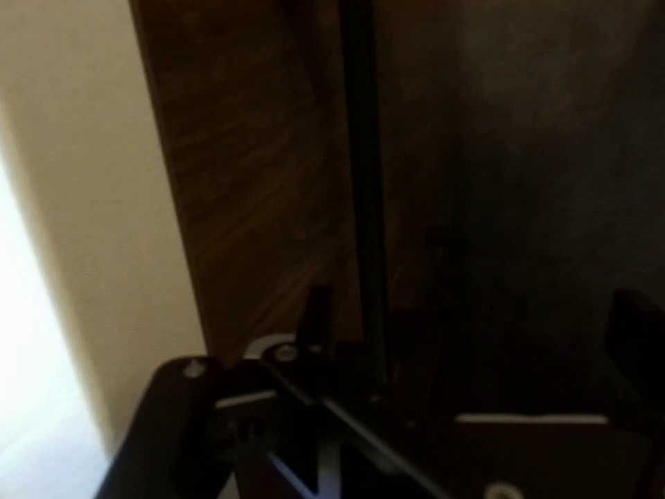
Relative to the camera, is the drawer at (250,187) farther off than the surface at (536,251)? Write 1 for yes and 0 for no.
0

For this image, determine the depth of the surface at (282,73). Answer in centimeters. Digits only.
18.9

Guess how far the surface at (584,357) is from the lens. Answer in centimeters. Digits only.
101.9

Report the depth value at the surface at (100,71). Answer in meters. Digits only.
0.104

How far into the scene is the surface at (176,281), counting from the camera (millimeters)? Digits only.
130

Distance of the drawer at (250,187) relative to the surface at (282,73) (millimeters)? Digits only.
49

